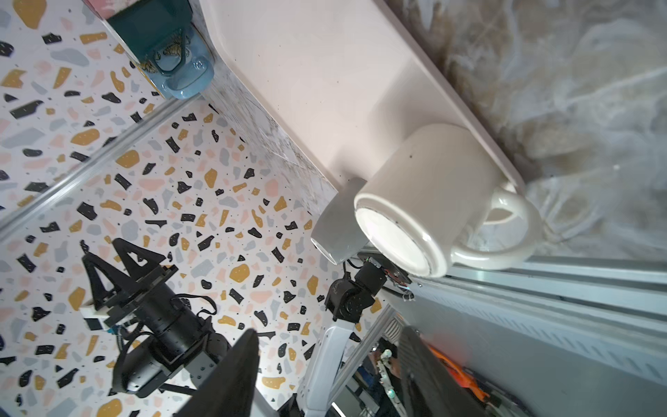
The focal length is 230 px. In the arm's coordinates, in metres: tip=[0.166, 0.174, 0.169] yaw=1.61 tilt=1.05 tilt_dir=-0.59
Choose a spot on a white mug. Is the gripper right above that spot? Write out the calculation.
White mug: pixel (431, 194)
Spot straight below the gripper: (524, 109)
Offset right in the image ≈ -0.004 m
Offset up in the image ≈ -0.029 m
Image right, in the arm's axes = (cos(yaw), sin(yaw)) = (cos(1.61), sin(1.61)) = (-0.039, 0.999)
Image up, in the arm's axes = (-sin(yaw), cos(yaw)) = (-0.999, -0.039)
Move = offset right × image right + offset up × image up = -0.004 × (-0.039, 0.999) + (-0.029) × (-0.999, -0.039) = (0.029, -0.003) m
Goal = tip + move = (0.166, 0.174) + (0.029, -0.003) = (0.195, 0.171) m
Distance to move = √(0.029² + (-0.003)²) = 0.029 m
Lined up (within 0.02 m)? 0.029 ≥ 0.02, so no
